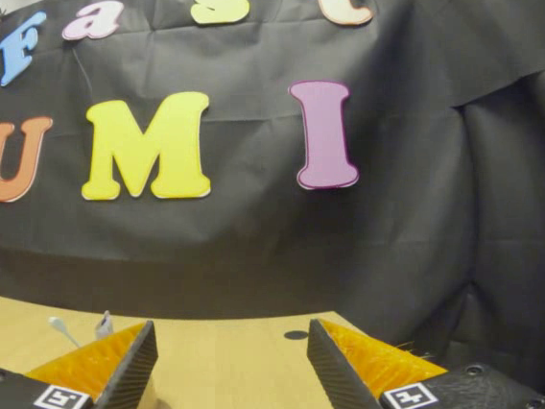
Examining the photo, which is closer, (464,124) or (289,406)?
(289,406)

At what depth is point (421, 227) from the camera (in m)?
0.711

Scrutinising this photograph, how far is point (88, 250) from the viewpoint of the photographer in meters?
0.659

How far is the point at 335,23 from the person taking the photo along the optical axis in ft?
2.563

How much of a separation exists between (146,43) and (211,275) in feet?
2.597

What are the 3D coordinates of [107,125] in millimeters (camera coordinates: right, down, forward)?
(-437, -239, 710)

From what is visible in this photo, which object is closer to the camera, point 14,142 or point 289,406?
point 289,406

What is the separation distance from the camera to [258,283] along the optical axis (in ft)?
2.311

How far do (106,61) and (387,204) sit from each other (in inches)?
36.32

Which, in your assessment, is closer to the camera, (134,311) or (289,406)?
(289,406)

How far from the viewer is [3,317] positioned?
48.7 cm

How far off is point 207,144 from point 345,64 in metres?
0.456

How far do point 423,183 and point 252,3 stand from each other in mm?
811

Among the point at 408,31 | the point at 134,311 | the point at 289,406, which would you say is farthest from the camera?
the point at 408,31

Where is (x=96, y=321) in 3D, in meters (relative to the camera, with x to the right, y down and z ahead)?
(-0.417, 0.335, 0.610)

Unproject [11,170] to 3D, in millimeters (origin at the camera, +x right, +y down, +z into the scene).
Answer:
(-777, -105, 668)

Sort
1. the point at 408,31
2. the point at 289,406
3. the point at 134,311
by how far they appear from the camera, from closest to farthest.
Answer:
1. the point at 289,406
2. the point at 134,311
3. the point at 408,31

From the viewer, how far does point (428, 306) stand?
2.278 ft

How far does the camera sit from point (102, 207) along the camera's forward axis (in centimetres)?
67.9

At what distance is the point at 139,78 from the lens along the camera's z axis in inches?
29.04

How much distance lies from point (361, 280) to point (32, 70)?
4.217 ft

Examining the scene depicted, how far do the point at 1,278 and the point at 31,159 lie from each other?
0.429 m

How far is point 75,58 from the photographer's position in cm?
73.6
